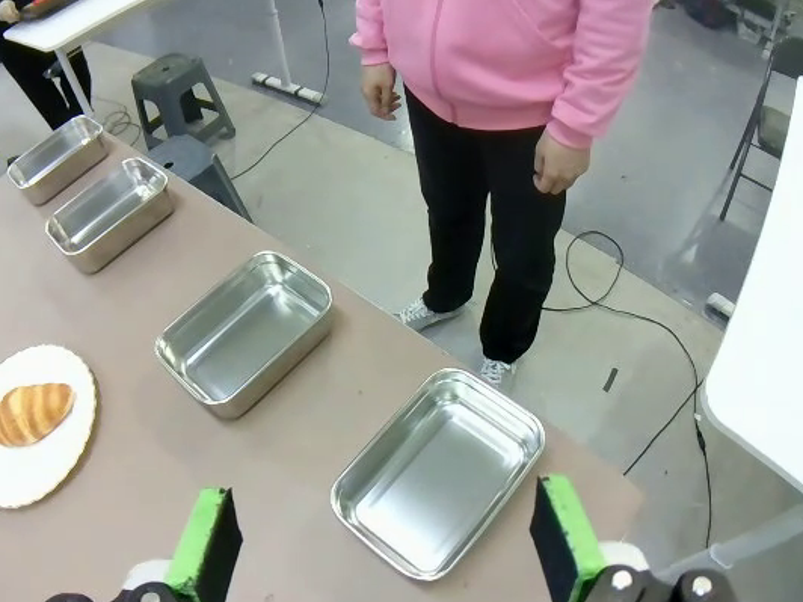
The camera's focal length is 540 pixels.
Query: The container at 246,334, length end to end? [centimeters] Roughly is fine.
Result: It's 19 cm long.
Query: I want to know how far the container at 246,334 is from the camera. [centimeters] Roughly is fine.
Result: The camera is 63 cm from the container at 246,334.
